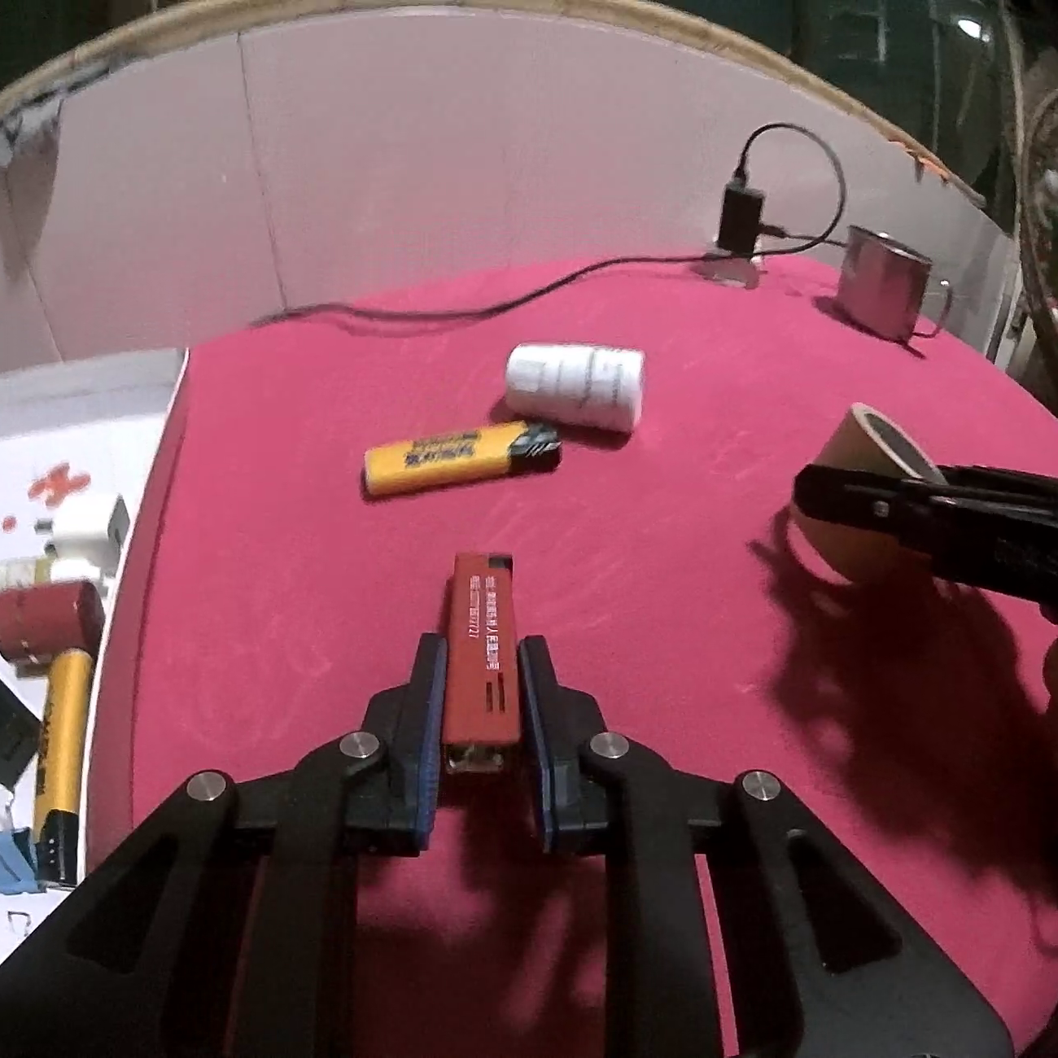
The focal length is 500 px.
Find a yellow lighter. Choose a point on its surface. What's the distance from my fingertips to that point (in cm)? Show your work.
Where the fingertips would meet: pixel (477, 664), depth ≈ 13.1 cm
Yellow lighter: pixel (437, 461), depth ≈ 19.8 cm
Forward = object depth - fingertip depth = 19.8 - 13.1 = 6.7 cm
Right of the fingertips ≈ -1.6 cm
Down from the fingertips ≈ -6.3 cm
Total distance = sqrt(forward^2 + right^2 + down^2) = sqrt(6.7^2 + (-1.6)^2 + (-6.3)^2) = 9.3 cm
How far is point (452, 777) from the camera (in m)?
0.124
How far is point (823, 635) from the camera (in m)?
0.144
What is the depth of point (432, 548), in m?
0.182
